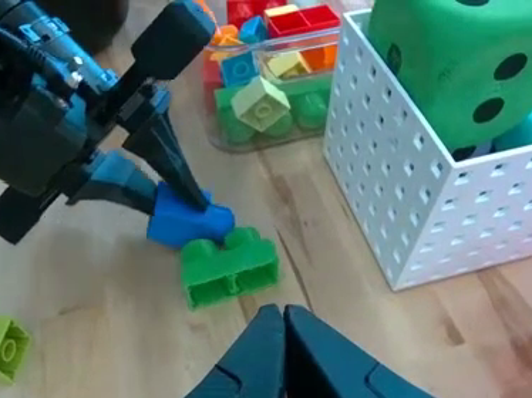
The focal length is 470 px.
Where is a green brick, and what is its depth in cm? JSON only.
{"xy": [228, 272], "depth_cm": 29.5}
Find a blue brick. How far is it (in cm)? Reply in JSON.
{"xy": [181, 225], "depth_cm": 31.6}
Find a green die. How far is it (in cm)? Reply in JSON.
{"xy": [474, 51], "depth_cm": 21.7}
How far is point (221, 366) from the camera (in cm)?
7.4
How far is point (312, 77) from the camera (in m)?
0.36
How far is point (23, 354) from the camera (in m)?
0.30
